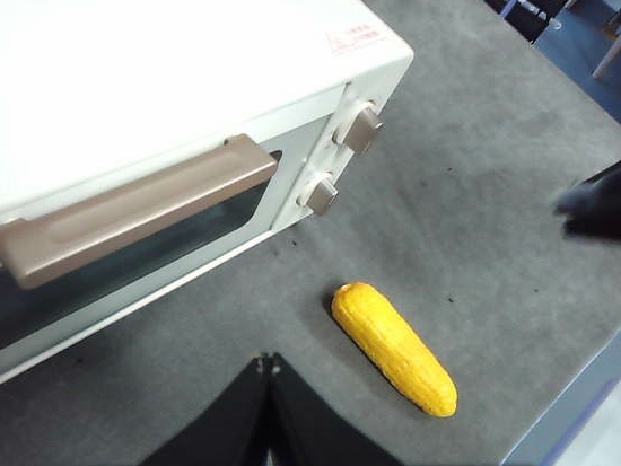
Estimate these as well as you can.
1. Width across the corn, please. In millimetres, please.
45 mm
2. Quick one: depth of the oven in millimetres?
248 mm
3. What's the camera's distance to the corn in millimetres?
429 mm
